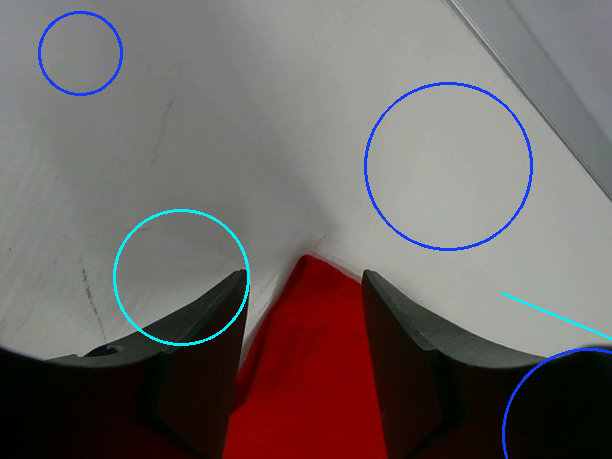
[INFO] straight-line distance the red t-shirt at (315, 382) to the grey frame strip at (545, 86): 7.4 in
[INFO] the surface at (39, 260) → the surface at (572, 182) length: 10.3 in
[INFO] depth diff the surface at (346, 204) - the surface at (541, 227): -1.7 in
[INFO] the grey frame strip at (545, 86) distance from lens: 7.3 in
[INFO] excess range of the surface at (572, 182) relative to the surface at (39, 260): 3.0 in
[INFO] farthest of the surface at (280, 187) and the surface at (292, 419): the surface at (292, 419)
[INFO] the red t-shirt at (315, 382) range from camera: 7.4 in
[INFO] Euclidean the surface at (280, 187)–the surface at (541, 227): 6.1 in
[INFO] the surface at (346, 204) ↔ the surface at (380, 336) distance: 2.7 in
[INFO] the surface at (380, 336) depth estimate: 4.5 in
